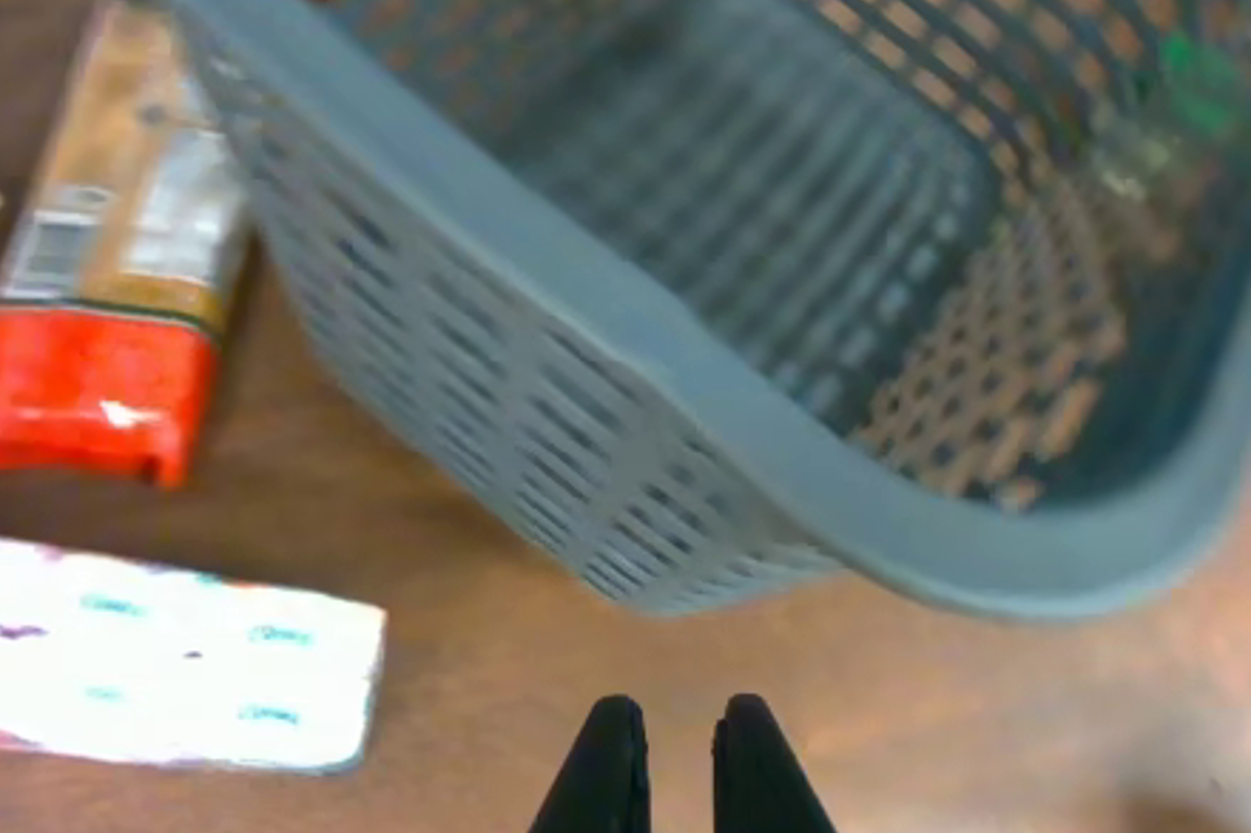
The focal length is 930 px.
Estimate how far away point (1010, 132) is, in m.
0.54
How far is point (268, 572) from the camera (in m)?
0.38
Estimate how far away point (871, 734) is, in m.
0.43
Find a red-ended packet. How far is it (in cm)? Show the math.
Location: (95, 359)
Endpoints: (17, 228), (226, 310)
Size in pixels = sqrt((226 - 17)^2 + (310 - 228)^2) = 225 px
Actual size ≈ 8.9 cm
Distance from the camera = focal length * actual size / size in pixels = 930 * 8.9 / 225 = 36.8 cm
